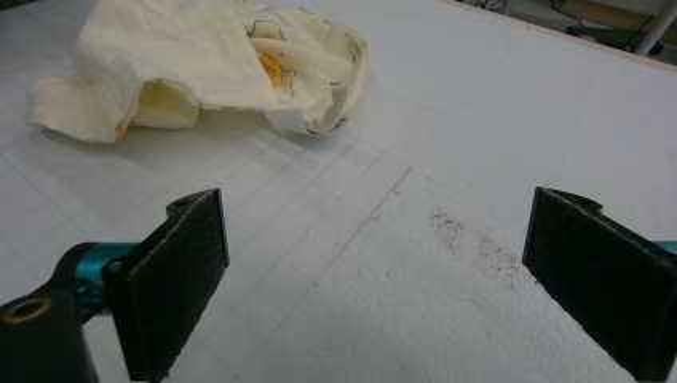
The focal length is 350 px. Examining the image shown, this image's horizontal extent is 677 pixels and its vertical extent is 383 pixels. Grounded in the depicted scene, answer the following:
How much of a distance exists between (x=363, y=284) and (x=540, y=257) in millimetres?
83

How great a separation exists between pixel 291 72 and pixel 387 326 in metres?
0.18

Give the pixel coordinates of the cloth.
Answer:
(208, 64)

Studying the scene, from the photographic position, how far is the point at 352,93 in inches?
8.86

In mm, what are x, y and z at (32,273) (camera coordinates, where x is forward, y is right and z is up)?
(152, -135, -37)

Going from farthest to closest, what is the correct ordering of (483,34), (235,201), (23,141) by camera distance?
(483,34)
(23,141)
(235,201)

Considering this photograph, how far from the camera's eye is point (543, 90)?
278 mm

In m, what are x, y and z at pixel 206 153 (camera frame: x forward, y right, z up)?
(0.208, -0.079, 0.022)

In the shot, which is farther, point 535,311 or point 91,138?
point 91,138

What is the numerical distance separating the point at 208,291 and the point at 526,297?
14.1 centimetres

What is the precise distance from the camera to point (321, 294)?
15.4 cm

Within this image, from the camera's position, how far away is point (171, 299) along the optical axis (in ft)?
0.23

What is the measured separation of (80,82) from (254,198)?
0.13m

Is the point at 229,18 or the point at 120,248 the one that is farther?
the point at 229,18

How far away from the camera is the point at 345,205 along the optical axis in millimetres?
188

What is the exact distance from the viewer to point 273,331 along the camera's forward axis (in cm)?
14.2

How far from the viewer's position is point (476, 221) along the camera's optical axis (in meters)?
0.19

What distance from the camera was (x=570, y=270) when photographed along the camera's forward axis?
0.08 metres
